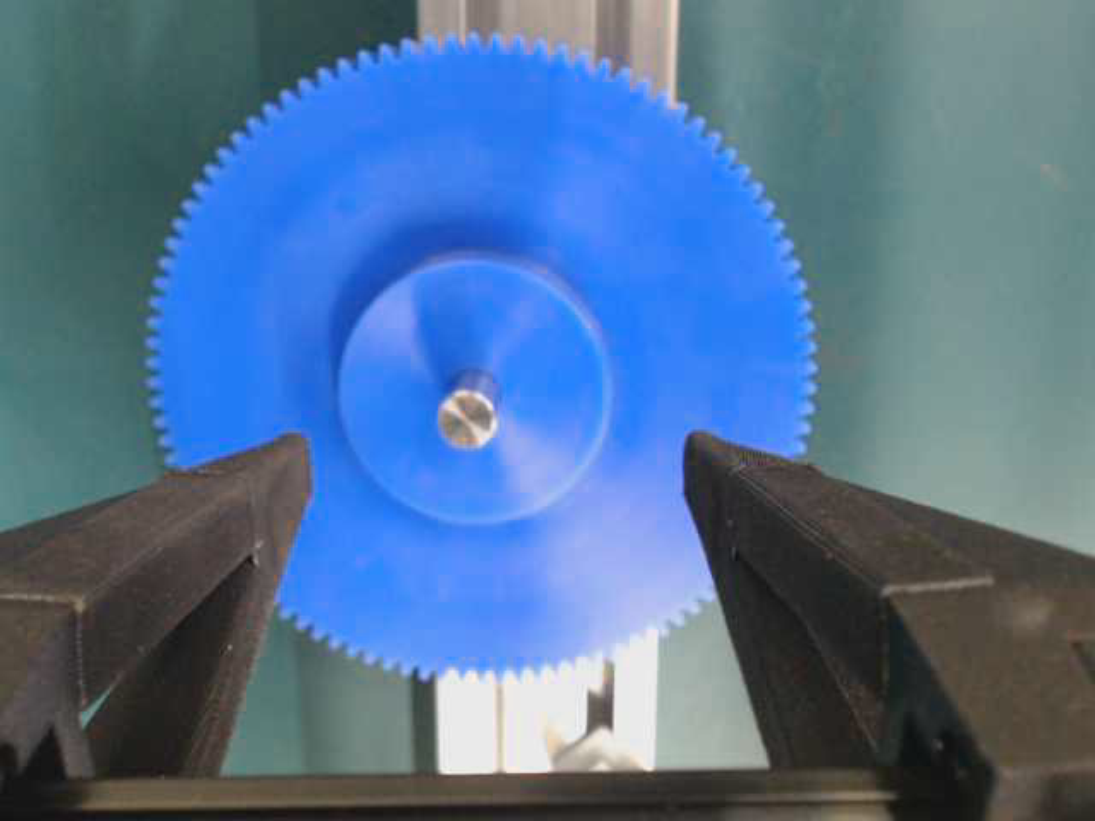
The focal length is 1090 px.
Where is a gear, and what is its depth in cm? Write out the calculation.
Pixel: (476, 265)
Edges: (286, 92), (685, 610)
Span in pixels = √((685 - 286)² + (610 - 92)²) = 654 px
Actual span ≈ 14.3 cm
Distance from the camera = focal length · actual span / span in pixels = 1090 · 14.3 / 654 = 23.8 cm
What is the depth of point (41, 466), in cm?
30.4
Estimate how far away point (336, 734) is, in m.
0.323
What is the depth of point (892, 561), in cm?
10.2
